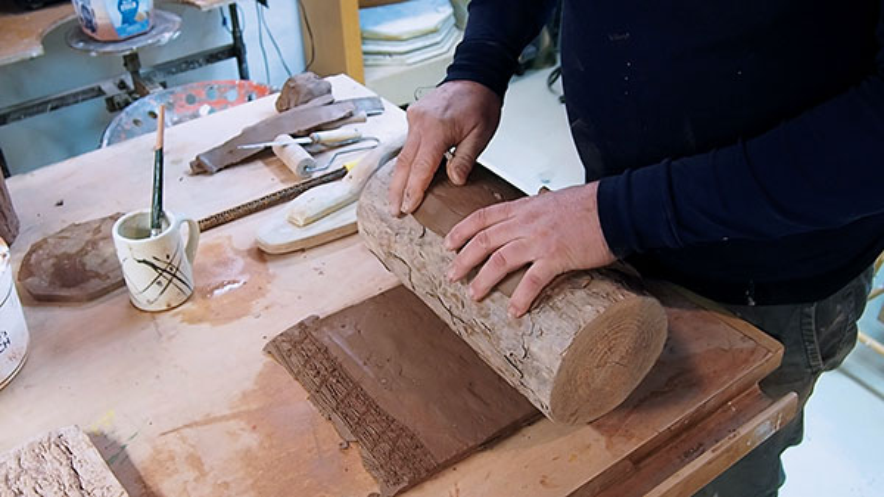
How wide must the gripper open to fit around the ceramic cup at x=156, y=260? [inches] 3.0 in
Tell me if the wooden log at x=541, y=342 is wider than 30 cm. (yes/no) no
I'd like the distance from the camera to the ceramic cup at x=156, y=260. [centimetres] 120.1 cm
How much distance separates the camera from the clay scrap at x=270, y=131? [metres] 1.494 m
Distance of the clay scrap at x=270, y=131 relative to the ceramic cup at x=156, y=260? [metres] 0.342 m
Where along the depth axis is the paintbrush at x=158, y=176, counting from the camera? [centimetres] 122.0 cm
